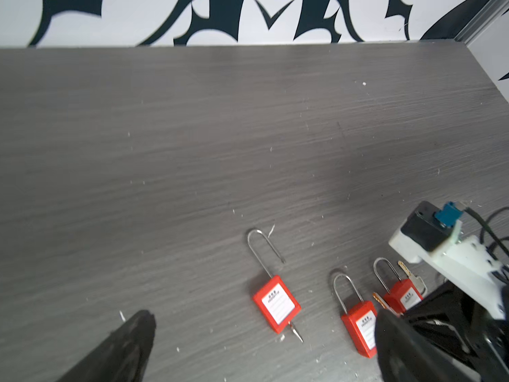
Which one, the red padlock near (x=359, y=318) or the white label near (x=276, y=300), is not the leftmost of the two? The red padlock
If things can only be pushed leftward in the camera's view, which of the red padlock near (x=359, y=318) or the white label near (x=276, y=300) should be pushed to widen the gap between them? The white label
